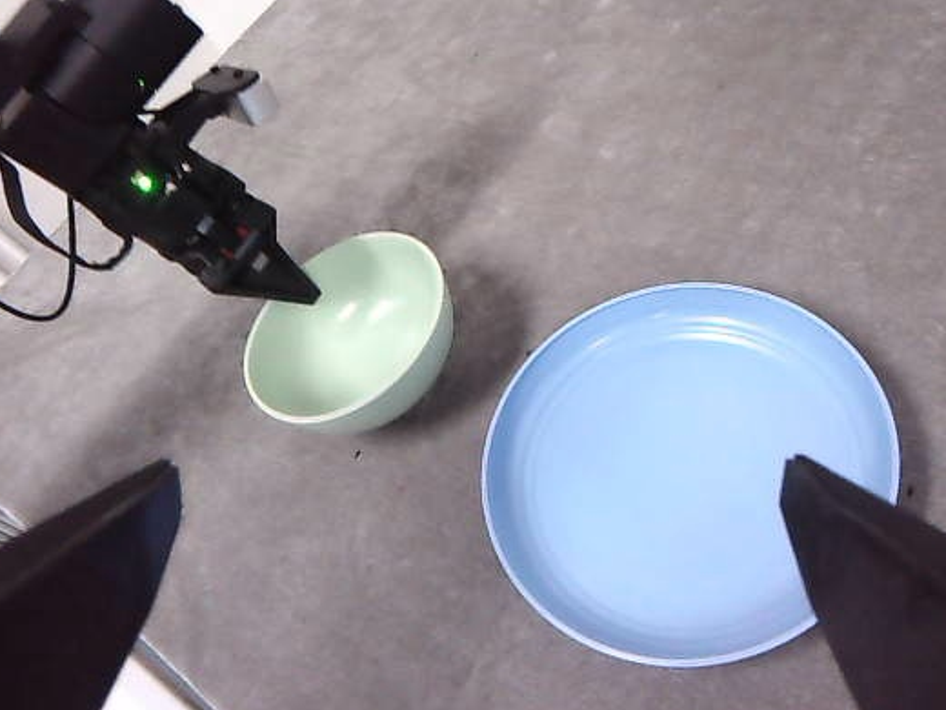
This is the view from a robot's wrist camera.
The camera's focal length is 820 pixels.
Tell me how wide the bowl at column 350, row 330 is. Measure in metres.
Around 0.131 metres.
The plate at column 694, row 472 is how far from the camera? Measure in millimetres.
Around 409 millimetres.
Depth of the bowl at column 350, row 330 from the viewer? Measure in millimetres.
Around 534 millimetres.
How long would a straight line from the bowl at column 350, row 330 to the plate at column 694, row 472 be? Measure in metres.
Around 0.237 metres.
